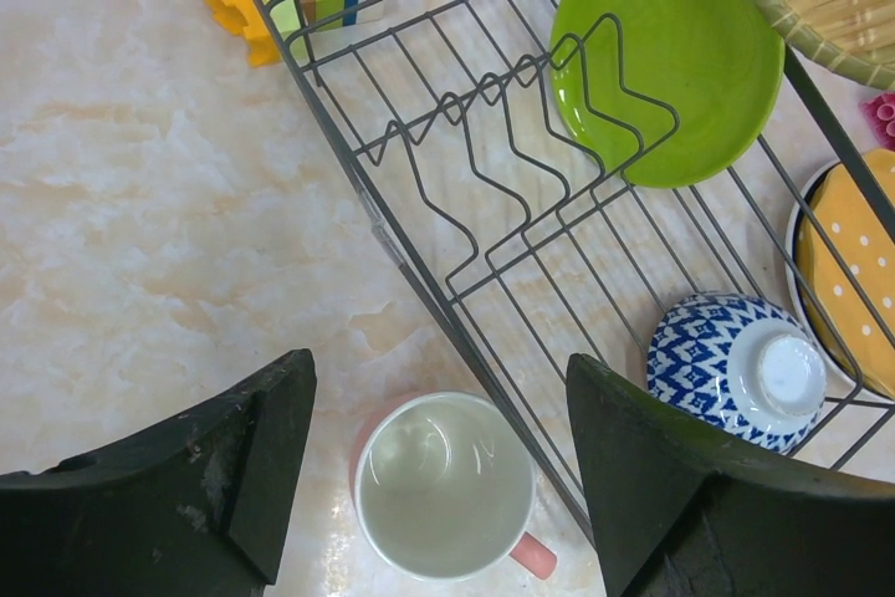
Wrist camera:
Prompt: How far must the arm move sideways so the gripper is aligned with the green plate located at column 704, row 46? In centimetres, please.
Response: right by 15.0 cm

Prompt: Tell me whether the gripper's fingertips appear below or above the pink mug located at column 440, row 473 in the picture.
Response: above

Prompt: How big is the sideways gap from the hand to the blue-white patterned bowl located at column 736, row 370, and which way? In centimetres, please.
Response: right by 17.6 cm

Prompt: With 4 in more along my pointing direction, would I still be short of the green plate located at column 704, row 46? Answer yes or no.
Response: yes

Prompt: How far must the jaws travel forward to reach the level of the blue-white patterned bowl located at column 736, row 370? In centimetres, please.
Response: 8.9 cm

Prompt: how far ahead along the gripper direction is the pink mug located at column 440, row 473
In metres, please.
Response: 0.050 m

